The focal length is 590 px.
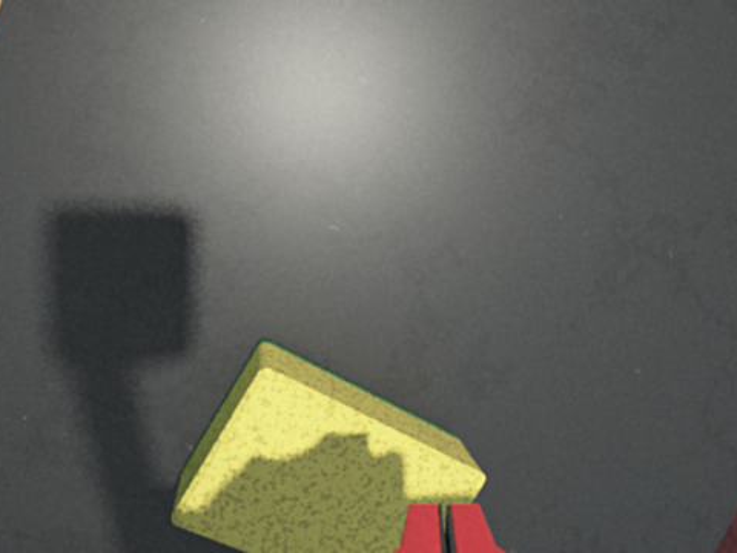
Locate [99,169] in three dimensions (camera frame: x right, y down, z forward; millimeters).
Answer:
(-98, -39, 223)

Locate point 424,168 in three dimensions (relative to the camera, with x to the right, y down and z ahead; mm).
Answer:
(23, -45, 244)

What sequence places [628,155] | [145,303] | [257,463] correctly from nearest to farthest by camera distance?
[257,463] < [145,303] < [628,155]

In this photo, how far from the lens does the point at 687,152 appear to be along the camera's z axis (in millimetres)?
264

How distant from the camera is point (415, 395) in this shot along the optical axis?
0.263 meters

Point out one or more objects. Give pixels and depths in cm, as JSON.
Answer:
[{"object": "sponge", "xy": [315, 463], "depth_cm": 21.8}]

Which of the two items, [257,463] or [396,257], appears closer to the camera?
[257,463]

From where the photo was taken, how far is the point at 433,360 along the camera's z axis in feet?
0.859

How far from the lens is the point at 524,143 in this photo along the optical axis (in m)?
0.249

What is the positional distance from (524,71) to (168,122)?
0.467 feet

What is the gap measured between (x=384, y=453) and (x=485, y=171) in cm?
12.2

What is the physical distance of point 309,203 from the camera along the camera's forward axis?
0.239 meters

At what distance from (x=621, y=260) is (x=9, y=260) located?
25.1 centimetres

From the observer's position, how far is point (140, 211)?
22.8 centimetres

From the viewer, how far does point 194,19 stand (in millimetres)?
219

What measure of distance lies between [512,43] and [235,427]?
0.184 m

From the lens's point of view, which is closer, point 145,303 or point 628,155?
point 145,303

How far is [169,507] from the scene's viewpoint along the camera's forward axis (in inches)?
9.98
